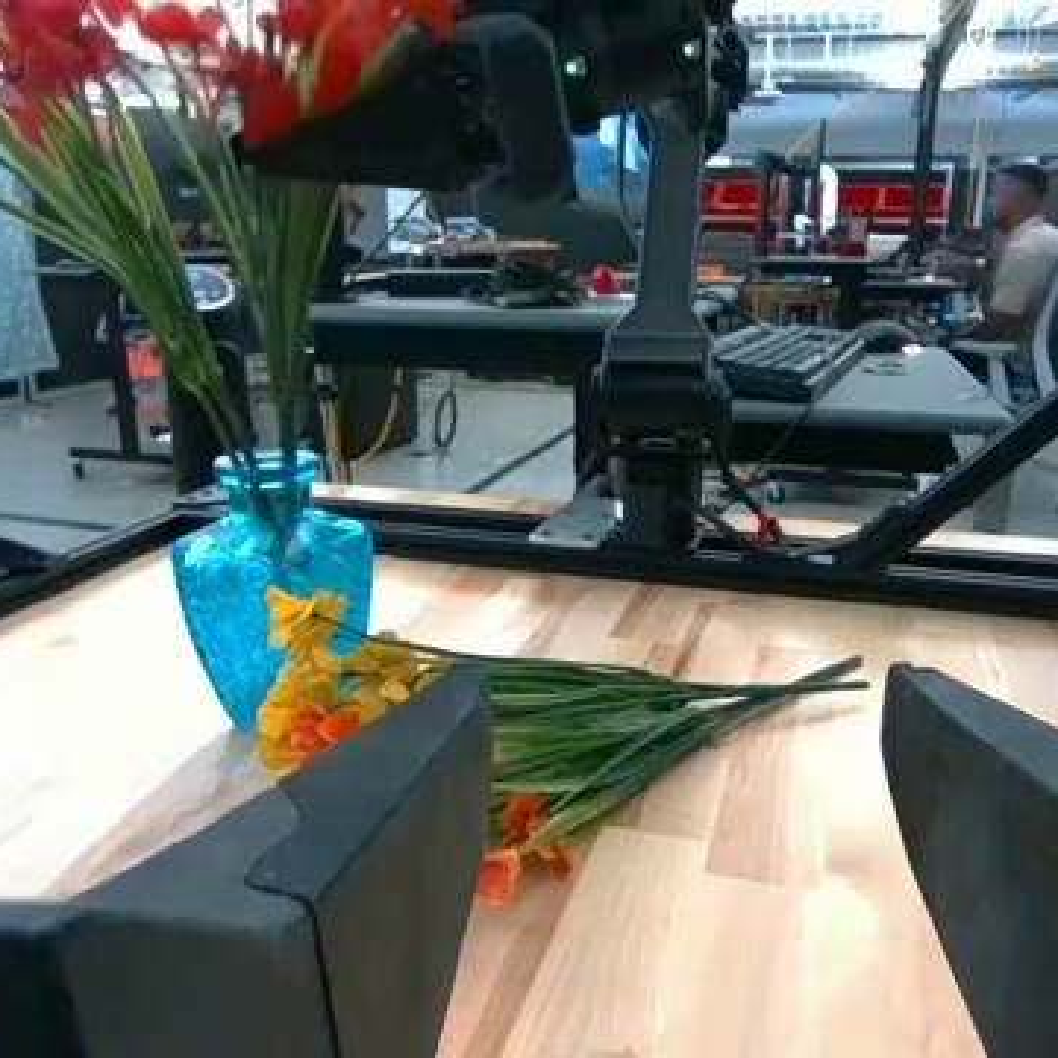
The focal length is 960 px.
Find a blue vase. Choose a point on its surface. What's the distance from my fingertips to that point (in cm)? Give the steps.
Where the fingertips would meet: at (693, 703), depth ≈ 11.0 cm
Blue vase: at (307, 553), depth ≈ 42.5 cm
Forward = object depth - fingertip depth = 42.5 - 11.0 = 31.5 cm
Right of the fingertips ≈ -14.3 cm
Down from the fingertips ≈ -1.2 cm
Straight-line distance = √(forward² + right² + down²) = √(31.5² + (-14.3)² + (-1.2)²) = 34.6 cm
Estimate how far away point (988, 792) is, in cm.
8.2
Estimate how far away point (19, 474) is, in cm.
413.3
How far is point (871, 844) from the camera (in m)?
0.367
